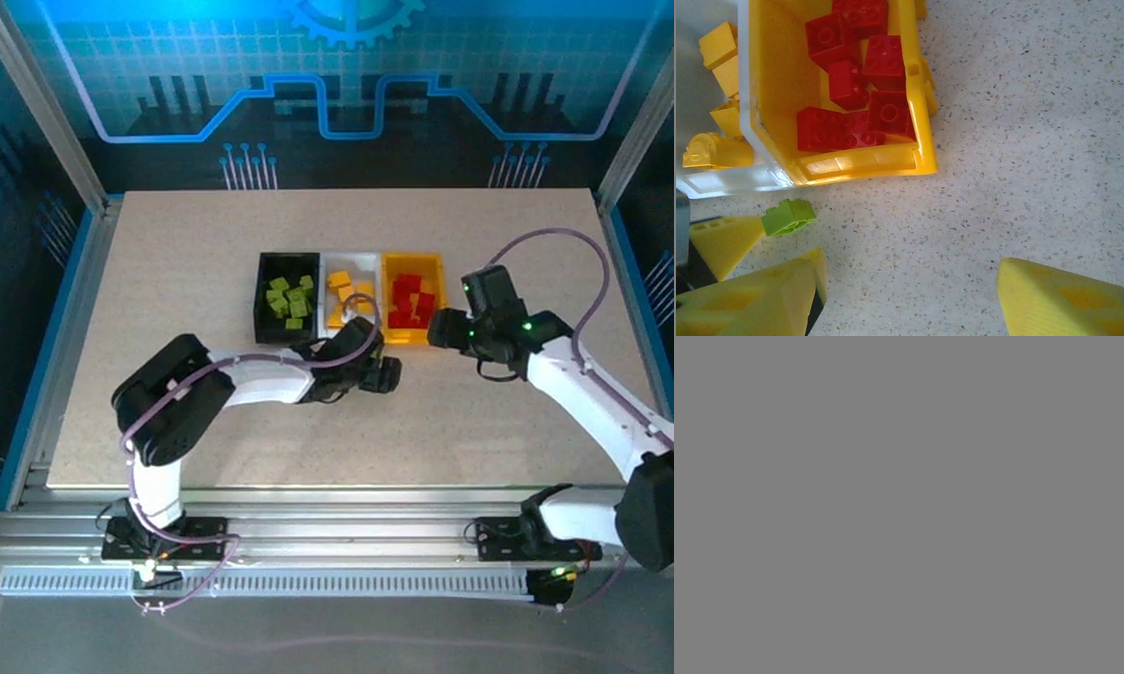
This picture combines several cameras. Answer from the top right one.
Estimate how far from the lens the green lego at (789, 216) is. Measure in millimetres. Around 230 mm.
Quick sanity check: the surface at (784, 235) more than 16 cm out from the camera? Yep.
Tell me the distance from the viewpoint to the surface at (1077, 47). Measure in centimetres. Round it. Around 21 cm.
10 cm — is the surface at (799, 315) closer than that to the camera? Yep.
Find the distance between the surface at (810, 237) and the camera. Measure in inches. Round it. Around 10 in.
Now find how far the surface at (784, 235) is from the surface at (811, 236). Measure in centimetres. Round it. Around 3 cm.
